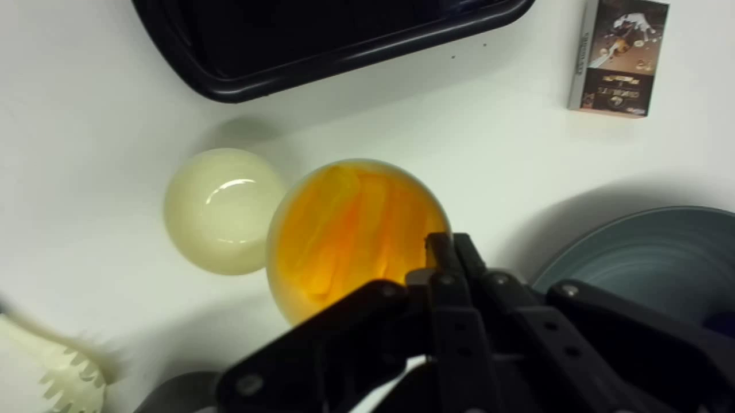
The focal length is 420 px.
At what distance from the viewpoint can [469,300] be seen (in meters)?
0.113

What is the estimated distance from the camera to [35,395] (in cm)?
31.8

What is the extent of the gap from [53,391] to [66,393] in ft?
0.040

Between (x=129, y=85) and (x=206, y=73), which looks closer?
(x=206, y=73)

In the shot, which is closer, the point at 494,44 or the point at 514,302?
the point at 514,302

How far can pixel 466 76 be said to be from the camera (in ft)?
0.983

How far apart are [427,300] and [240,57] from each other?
23.0 centimetres

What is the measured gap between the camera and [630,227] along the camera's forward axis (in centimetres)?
31.1

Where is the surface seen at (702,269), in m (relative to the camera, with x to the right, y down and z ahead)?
(0.264, 0.050, 0.335)

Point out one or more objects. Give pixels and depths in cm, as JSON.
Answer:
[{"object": "chocolate box", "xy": [623, 60], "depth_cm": 28.8}, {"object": "black tray", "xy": [344, 66], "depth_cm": 26.0}, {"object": "empty cream bowl", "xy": [227, 213], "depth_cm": 28.5}]

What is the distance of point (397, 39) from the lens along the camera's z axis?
0.259m

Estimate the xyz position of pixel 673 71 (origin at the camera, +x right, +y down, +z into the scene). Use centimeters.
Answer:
(22.5, -9.9, 31.1)

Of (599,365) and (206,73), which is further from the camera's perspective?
(206,73)

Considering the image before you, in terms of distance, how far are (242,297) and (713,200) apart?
37.4 cm

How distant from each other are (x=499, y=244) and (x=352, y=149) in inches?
5.30

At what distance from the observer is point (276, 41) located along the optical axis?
0.282 meters

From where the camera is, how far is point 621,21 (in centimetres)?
28.4

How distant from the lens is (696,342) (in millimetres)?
98
